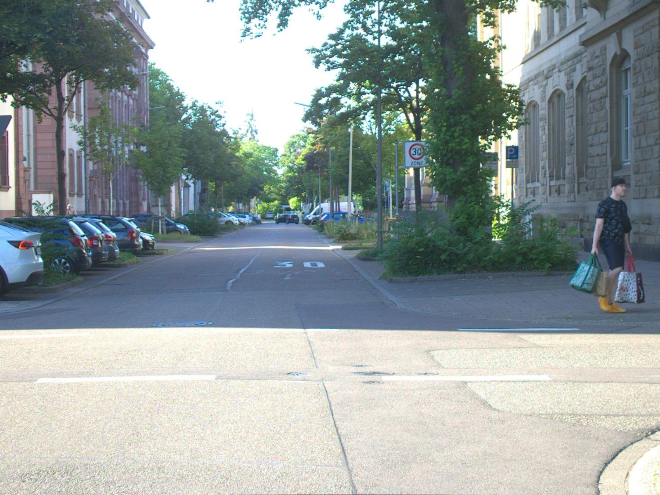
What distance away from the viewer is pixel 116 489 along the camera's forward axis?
7.77 m

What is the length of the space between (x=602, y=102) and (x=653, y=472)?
31724 millimetres

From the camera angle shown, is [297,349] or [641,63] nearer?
[297,349]

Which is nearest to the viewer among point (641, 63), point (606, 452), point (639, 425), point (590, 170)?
point (606, 452)

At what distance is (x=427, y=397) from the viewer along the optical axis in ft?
38.0

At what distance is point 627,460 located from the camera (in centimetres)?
904

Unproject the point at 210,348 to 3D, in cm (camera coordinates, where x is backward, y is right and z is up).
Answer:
(-1525, -129, -108)

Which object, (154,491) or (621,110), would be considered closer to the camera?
(154,491)

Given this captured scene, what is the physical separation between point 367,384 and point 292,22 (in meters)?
21.4

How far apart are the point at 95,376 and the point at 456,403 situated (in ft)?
11.7

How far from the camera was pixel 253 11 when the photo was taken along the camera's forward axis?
3093 cm

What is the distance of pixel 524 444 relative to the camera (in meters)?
9.50

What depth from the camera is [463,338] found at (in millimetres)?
16579

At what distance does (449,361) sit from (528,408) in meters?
3.27

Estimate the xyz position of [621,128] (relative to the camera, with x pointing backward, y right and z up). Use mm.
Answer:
(-37059, 7650, 3115)

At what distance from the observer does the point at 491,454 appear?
8866mm

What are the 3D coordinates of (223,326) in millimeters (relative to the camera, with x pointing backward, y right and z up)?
(-18330, -1380, -1017)

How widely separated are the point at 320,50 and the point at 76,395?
31.7 m

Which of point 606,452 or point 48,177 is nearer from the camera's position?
point 606,452

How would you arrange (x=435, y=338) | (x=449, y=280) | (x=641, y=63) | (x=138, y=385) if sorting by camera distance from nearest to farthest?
(x=138, y=385), (x=435, y=338), (x=449, y=280), (x=641, y=63)

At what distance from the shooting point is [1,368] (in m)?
13.8

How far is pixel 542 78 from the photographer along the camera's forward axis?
2086 inches

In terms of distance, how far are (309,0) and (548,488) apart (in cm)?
2634
